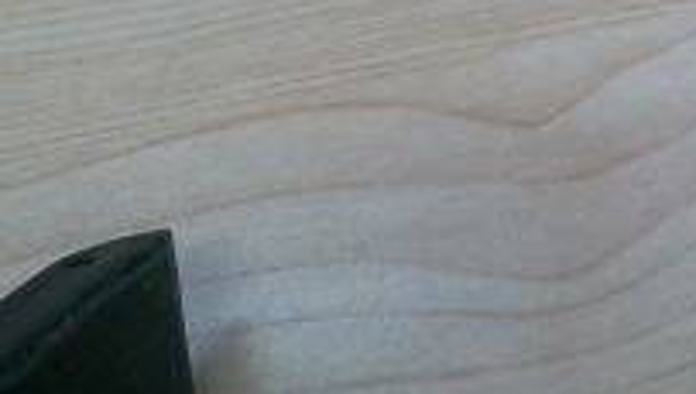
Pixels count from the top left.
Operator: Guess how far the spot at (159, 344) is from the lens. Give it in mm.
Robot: The spot at (159, 344) sits about 85 mm away.
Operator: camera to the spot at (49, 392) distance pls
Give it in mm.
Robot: Roughly 68 mm from the viewpoint.
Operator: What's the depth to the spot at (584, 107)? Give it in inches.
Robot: The camera is 4.9 in from the spot at (584, 107).
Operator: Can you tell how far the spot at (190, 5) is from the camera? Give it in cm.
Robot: The spot at (190, 5) sits about 14.3 cm away.
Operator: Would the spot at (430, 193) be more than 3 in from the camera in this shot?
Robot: Yes
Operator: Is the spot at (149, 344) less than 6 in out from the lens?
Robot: Yes
